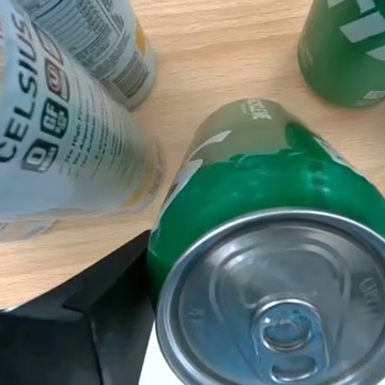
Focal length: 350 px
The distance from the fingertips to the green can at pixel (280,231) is 3.8 centimetres.
